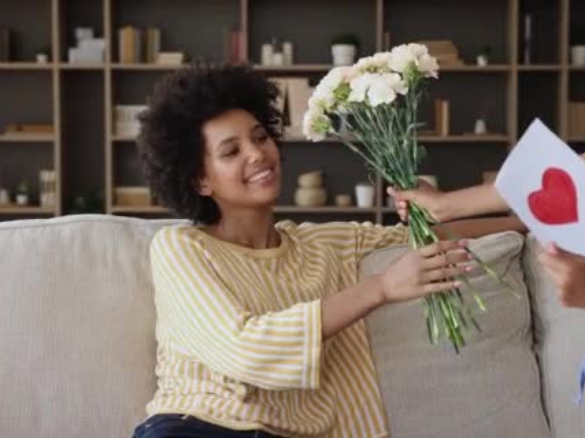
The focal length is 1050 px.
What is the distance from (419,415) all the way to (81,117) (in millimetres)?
4366

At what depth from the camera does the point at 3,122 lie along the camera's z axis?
619 centimetres

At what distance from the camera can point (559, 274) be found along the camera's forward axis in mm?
1202

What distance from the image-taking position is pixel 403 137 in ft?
5.83

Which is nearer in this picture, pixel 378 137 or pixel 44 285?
pixel 378 137

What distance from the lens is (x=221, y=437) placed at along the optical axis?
1.87 meters

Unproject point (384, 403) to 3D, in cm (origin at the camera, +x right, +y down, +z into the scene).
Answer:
(19, 38, 214)

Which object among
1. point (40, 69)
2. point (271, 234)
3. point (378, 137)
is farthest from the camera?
point (40, 69)

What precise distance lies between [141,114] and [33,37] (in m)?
4.17

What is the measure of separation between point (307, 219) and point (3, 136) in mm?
1752

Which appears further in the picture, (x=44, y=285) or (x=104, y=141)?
(x=104, y=141)

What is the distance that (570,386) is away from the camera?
2191 millimetres

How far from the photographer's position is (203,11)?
607 centimetres

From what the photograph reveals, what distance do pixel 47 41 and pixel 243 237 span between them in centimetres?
435

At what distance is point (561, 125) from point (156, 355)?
12.9 feet

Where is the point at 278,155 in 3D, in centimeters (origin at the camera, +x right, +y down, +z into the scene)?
(-3, -13, 215)

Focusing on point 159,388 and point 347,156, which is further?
point 347,156

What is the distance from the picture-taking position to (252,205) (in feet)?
6.88

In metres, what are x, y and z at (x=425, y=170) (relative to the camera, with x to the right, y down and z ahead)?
(0.77, -0.28, 6.09)

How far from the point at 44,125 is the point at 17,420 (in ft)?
13.4

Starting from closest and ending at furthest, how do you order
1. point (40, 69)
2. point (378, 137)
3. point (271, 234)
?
point (378, 137) < point (271, 234) < point (40, 69)

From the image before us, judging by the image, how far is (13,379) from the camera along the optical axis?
2144mm

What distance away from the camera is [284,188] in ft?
20.2
